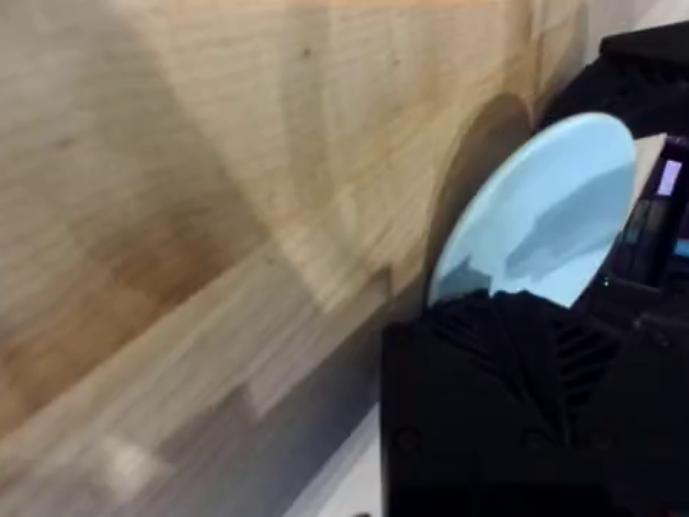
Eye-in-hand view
Operator: Give a pixel on the plate, and its distance along the optical axis in inches. (Use "n/a" if it's out of view.)
Robot: (544, 216), 8in
